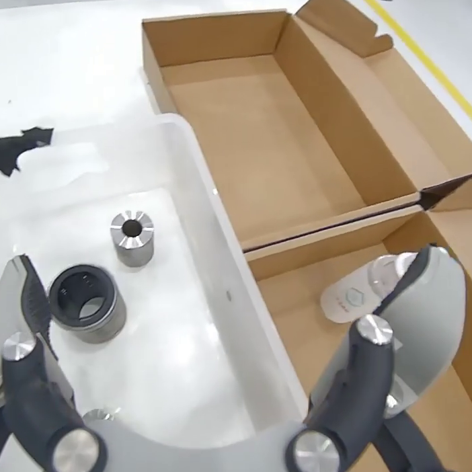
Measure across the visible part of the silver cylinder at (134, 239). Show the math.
Physical size ≈ 3.5 cm
Opposite edges: (111, 239), (153, 239)
Size in the image = 153 - 111 = 42 px
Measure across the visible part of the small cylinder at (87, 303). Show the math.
Physical size ≈ 4.7 cm
Opposite edges: (70, 330), (109, 273)
Size in the image = √((109 - 70)² + (330 - 273)²) = 69 px
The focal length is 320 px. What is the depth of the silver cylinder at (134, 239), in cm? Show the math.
Depth = focal length × physical size / size in the image = 320 × 3.5 / 42 = 26.7 cm
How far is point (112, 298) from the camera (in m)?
0.236
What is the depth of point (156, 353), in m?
0.290
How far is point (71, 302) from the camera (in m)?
0.261
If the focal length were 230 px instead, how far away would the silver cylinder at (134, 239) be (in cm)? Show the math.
Depth = focal length × physical size / size in the image = 230 × 3.5 / 42 = 19.2 cm
